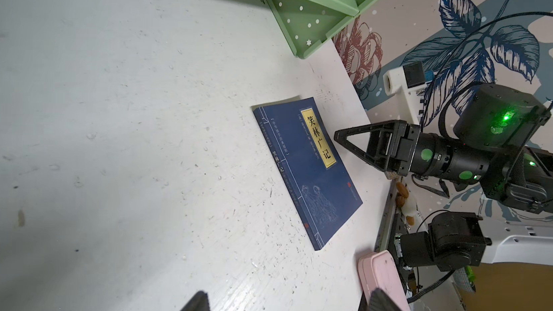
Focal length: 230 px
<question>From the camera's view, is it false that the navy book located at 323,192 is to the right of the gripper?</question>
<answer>no</answer>
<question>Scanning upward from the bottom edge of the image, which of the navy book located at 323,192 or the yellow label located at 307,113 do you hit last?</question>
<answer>the yellow label</answer>
